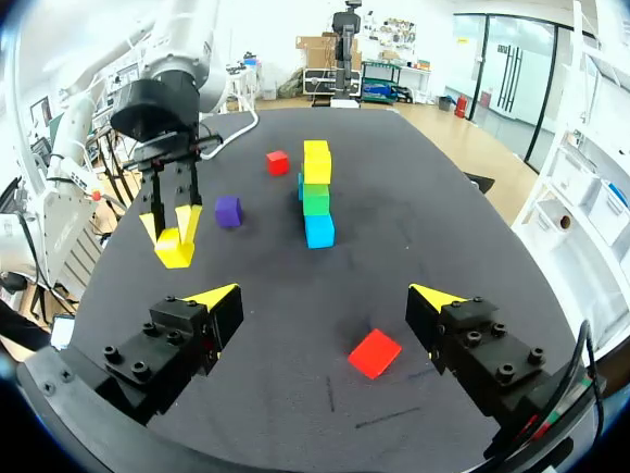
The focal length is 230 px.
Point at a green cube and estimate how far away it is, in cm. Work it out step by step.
Location: (315, 196)
Endpoints: (316, 185), (316, 214)
Size in the image = 214 - 185 = 29 px
Physical size ~ 3.4 cm
Distance = focal length * physical size / size in the image = 230 * 3.4 / 29 = 27.0 cm
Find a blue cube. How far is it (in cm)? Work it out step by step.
Location: (319, 226)
Endpoints: (318, 216), (321, 247)
Size in the image = sqrt((321 - 318)**2 + (247 - 216)**2) = 31 px
Physical size ~ 3.8 cm
Distance = focal length * physical size / size in the image = 230 * 3.8 / 31 = 28.2 cm
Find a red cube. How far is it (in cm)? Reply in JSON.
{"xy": [377, 350], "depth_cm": 15.3}
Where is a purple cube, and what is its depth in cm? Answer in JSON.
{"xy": [228, 207], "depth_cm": 27.5}
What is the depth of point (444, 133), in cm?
303.5
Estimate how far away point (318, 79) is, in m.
3.499
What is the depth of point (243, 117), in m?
0.640
